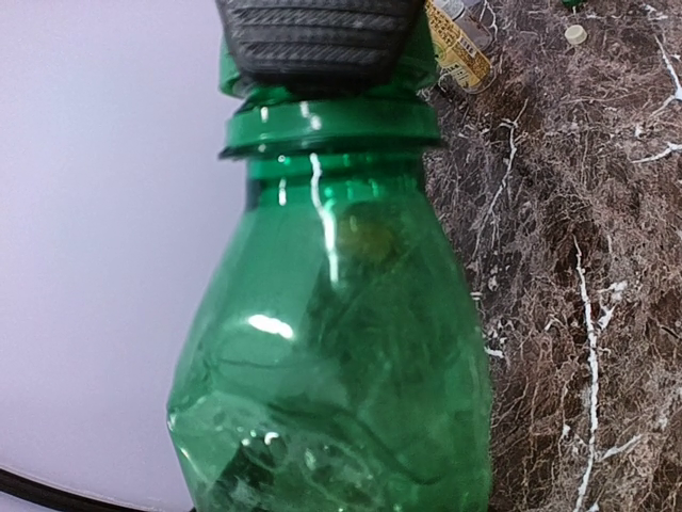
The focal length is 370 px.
**The point at [25, 301]: more than 0.2 m from the lens or not? Answer in JSON.**
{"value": true}

**Give me the range from the camera to the point at [443, 166]. In m, please. No need to be exact. Answer in JSON.**
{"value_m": 0.49}

**Could you tell me how far apart the point at [98, 255] and the point at [342, 121] really are (m)? No need to be exact. Answer in JSON.**
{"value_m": 0.58}

**Estimate the distance from the camera to the point at [342, 121]. In m, please. No need to be exact. Answer in JSON.**
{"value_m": 0.06}

